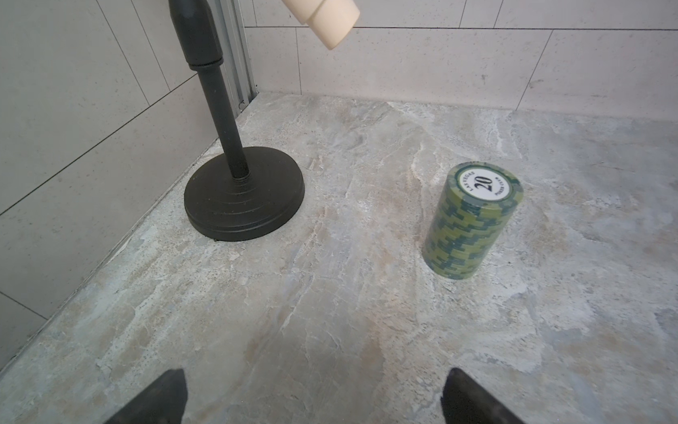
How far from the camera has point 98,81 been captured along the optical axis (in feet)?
0.781

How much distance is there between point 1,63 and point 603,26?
545 millimetres

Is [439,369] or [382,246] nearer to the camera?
[439,369]

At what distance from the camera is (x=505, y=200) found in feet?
0.510

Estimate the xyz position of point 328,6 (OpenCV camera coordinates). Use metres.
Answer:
(-0.007, -0.104, 0.151)

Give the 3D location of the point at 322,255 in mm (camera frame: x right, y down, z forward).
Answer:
(-15, 33, 212)

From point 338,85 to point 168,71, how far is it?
0.743 ft

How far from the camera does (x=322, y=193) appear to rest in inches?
10.24

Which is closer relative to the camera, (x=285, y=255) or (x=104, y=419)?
(x=104, y=419)

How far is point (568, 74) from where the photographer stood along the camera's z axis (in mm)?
356

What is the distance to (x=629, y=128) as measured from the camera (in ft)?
1.059

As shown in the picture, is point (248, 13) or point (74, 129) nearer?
point (74, 129)

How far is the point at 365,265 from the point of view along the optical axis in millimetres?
205

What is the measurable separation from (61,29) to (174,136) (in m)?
0.132

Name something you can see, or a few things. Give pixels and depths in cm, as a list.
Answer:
- microphone stand (243,196): 23.5 cm

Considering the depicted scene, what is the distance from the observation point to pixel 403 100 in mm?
413

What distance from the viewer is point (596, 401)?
150mm

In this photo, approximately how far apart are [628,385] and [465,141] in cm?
22.4
